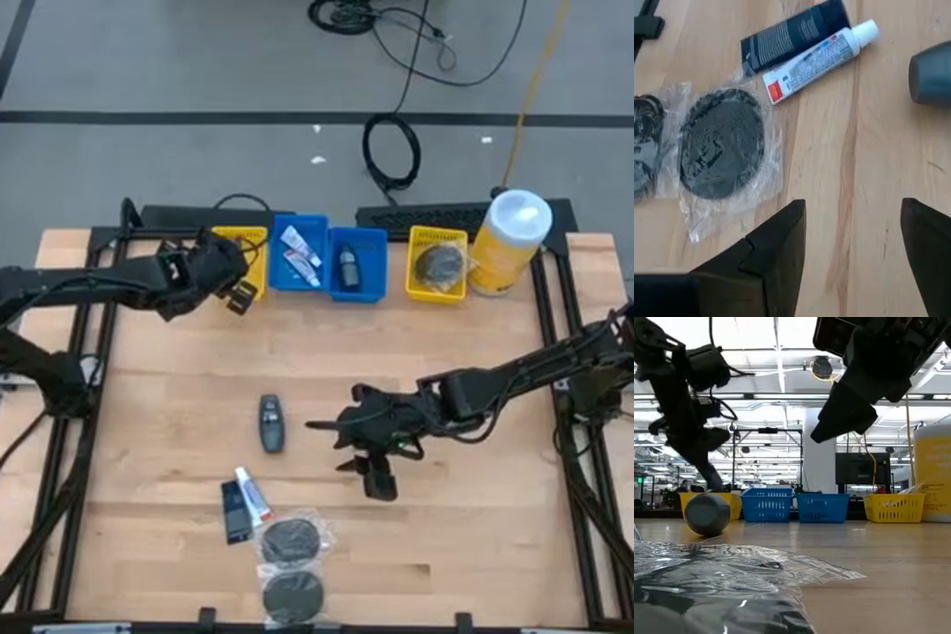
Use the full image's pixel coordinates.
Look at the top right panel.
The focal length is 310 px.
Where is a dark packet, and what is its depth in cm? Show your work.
Position in the image: (793, 31)
Edge pixels: (742, 60), (845, 11)
Span in the image = sqrt((845 - 742)^2 + (60 - 11)^2) = 114 px
Actual span ≈ 10.0 cm
Distance = focal length * actual span / span in the image = 310 * 10.0 / 114 = 27.2 cm
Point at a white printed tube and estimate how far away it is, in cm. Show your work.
Position in the image: (821, 59)
Edge pixels: (767, 90), (877, 27)
Span in the image = sqrt((877 - 767)^2 + (90 - 27)^2) = 127 px
Actual span ≈ 10.3 cm
Distance = focal length * actual span / span in the image = 310 * 10.3 / 127 = 25.1 cm
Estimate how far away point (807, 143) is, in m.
0.24
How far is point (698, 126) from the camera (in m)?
0.25
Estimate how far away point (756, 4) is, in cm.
31.0
